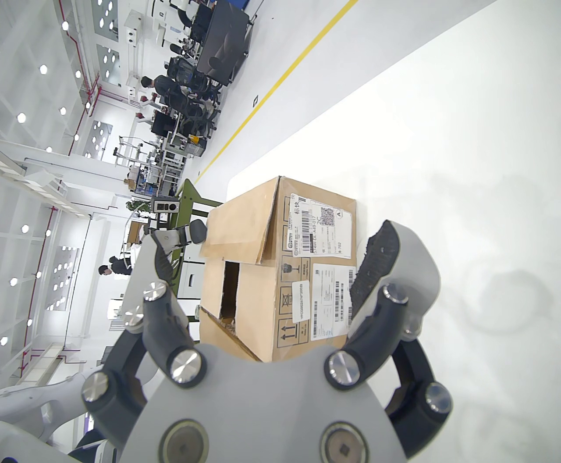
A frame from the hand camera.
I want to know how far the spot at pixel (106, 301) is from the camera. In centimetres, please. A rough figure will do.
The camera sees the spot at pixel (106, 301) at a depth of 500 cm.
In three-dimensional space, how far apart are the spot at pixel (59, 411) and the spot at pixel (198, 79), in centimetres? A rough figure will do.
The segment joining the spot at pixel (59, 411) and the spot at pixel (198, 79) has a length of 420 cm.
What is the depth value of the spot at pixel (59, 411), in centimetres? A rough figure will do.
The spot at pixel (59, 411) has a depth from the camera of 38 cm.
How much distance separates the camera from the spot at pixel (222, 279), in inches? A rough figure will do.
Measured from the camera, the spot at pixel (222, 279) is 16 in away.
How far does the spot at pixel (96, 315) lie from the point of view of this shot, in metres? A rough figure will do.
Measured from the camera, the spot at pixel (96, 315) is 4.87 m away.
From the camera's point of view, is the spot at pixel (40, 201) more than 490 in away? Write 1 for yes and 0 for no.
0
